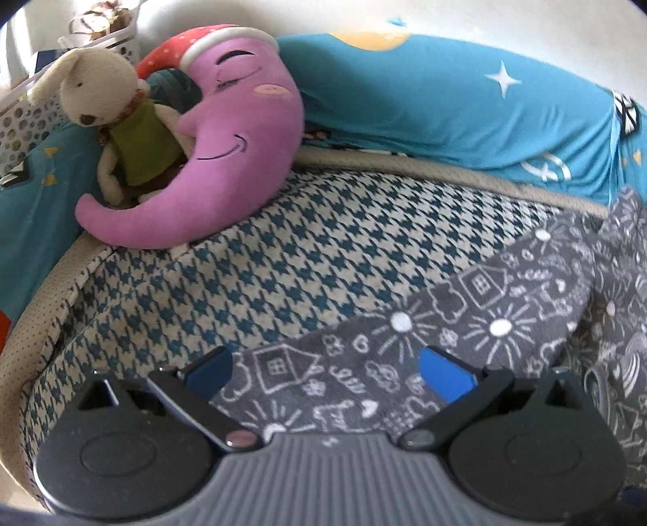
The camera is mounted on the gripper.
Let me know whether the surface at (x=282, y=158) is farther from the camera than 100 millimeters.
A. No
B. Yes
B
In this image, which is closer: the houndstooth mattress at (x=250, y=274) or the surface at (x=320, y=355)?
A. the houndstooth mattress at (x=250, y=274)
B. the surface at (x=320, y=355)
B
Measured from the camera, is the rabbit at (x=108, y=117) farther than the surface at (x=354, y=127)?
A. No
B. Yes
A
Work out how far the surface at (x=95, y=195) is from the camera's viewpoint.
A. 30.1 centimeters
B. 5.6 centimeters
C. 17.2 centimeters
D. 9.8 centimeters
A
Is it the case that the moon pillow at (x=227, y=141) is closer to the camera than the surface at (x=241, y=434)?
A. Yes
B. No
B
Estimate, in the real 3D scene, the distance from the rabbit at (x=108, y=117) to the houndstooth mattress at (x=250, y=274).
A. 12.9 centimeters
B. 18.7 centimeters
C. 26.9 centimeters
C
